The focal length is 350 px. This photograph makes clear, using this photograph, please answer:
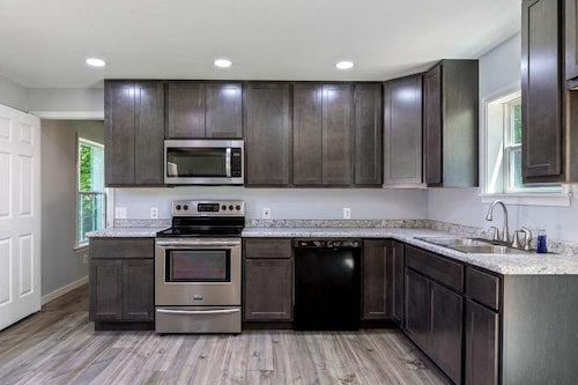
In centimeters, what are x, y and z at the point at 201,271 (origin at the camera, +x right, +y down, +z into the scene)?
(-82, 73, 317)

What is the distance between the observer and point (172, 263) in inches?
124

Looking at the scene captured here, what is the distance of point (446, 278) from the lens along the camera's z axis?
2.35 meters

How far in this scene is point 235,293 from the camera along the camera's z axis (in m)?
3.18

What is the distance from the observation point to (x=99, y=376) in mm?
2388

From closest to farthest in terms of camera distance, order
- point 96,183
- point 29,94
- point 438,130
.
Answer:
1. point 438,130
2. point 29,94
3. point 96,183

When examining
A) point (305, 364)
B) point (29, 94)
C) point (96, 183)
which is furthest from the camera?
point (96, 183)

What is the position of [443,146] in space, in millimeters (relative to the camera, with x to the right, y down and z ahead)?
(1308, -392, 3058)

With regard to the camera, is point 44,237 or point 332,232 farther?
point 44,237

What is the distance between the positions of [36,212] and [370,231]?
3504 millimetres

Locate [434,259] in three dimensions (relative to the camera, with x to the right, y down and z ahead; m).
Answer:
(1.03, 0.48, 2.54)

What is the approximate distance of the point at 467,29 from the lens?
2.51 metres

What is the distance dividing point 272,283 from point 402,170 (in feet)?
5.49

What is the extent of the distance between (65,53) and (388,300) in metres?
3.55

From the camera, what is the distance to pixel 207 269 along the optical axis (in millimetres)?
3180

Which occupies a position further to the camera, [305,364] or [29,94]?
[29,94]

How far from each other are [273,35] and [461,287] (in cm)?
209

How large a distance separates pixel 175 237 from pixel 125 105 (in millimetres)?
1446

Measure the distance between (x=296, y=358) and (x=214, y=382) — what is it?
0.68 m

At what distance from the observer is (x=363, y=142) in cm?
364

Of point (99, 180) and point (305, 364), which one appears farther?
point (99, 180)

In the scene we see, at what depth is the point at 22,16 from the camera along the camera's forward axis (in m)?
2.17

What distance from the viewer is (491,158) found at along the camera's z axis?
2914 millimetres
